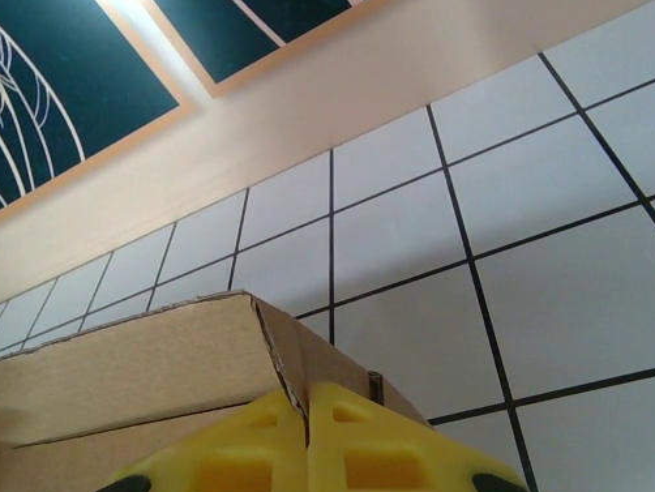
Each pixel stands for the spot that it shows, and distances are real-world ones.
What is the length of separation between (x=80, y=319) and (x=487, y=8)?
494mm

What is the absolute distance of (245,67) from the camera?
45.1 centimetres

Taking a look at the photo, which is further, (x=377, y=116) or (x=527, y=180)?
(x=377, y=116)

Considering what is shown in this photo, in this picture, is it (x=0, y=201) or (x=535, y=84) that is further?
(x=0, y=201)

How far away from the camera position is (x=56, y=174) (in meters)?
0.534

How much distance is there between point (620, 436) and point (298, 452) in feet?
0.698

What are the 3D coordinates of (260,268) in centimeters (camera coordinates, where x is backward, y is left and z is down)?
(-43.9, 5.8, 1.9)

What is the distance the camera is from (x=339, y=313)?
1.176 feet

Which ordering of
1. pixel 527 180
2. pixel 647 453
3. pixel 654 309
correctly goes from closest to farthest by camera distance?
pixel 647 453 → pixel 654 309 → pixel 527 180

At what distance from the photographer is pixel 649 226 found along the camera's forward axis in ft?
0.944

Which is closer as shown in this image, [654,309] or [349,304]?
[654,309]

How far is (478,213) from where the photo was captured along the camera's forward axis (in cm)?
35.5

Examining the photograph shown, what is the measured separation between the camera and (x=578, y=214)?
0.314m

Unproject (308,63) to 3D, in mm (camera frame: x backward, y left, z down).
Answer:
(-448, 17, -160)

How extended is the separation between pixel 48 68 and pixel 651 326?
0.497 m

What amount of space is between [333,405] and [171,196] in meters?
0.504

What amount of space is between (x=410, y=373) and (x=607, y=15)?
0.335 metres

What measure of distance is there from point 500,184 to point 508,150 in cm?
3.5

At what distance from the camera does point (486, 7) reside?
1.362 ft

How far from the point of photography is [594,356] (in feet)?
0.842

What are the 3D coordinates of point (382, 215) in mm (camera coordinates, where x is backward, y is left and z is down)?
(-403, -43, -23)

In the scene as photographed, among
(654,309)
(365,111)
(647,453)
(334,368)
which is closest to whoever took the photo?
(334,368)

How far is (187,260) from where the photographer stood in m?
0.508
